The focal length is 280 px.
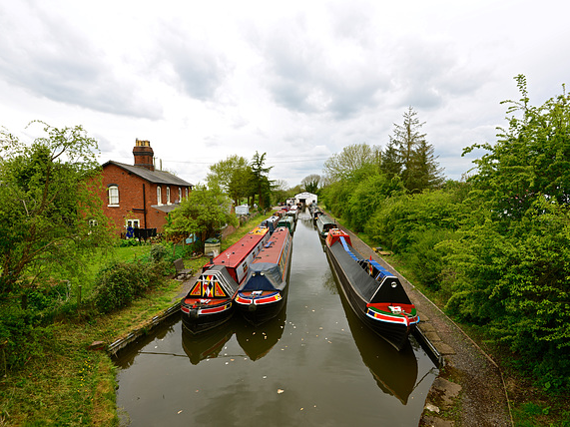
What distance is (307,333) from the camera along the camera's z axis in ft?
33.8

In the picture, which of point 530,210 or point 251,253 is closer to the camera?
point 530,210

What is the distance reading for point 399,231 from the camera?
1895cm

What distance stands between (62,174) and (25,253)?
1935mm

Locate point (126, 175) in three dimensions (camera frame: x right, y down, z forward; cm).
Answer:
(-1275, -307, 2251)

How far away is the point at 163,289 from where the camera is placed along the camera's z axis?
12.9 m

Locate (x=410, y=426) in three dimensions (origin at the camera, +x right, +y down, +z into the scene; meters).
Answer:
(2.81, 4.76, 6.06)

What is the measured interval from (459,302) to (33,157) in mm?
13385

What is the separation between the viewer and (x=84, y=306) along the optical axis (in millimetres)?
9338

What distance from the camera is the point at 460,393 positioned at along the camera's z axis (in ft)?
20.8

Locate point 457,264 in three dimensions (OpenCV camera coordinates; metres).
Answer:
(4.74, 1.42, 7.41)

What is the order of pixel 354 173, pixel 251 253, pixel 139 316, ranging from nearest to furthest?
pixel 139 316, pixel 251 253, pixel 354 173

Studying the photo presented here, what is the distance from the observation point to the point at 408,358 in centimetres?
855

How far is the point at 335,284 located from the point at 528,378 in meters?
9.91

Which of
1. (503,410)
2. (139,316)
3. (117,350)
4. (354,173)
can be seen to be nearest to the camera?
(503,410)

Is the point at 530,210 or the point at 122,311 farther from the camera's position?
the point at 122,311

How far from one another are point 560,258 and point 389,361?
17.9 feet

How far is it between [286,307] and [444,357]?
6.62 meters

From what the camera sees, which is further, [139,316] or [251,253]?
[251,253]

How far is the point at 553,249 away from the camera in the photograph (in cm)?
550

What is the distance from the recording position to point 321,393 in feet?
23.2

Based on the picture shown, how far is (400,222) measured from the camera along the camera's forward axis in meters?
19.0

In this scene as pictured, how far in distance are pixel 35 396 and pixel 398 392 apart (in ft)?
27.1
